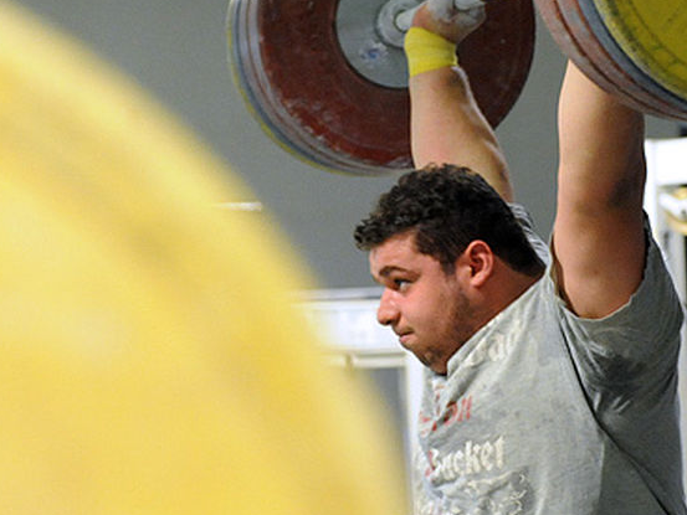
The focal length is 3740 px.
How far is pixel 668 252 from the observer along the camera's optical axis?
9912 mm

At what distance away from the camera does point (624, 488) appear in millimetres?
4496

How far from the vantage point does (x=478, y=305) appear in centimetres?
488

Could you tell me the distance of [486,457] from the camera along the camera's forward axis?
4609 millimetres

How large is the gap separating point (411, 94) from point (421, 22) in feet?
0.38

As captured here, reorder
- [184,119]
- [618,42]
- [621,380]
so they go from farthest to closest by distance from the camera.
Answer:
[184,119] > [621,380] > [618,42]

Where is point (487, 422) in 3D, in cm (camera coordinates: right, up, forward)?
(18, -20, 463)

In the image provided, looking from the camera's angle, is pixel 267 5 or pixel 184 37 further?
pixel 184 37

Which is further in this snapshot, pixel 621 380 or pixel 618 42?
pixel 621 380

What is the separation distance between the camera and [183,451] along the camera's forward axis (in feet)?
2.82

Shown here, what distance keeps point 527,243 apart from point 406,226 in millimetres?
196

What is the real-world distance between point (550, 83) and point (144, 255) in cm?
1333

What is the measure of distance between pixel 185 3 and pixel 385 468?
12.9m

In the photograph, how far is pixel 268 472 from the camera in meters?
0.87

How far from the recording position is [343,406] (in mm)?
882

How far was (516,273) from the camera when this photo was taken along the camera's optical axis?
16.3 feet

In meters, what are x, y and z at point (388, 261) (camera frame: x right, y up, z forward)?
(0.06, 0.00, 4.98)

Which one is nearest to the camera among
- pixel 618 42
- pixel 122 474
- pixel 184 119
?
pixel 122 474

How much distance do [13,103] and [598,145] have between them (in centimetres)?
326

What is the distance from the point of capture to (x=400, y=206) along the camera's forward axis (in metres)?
5.00

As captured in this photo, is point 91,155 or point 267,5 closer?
point 91,155

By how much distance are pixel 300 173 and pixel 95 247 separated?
13.0 meters

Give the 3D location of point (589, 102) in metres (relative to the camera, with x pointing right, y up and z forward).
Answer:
(0.27, 0.17, 4.17)
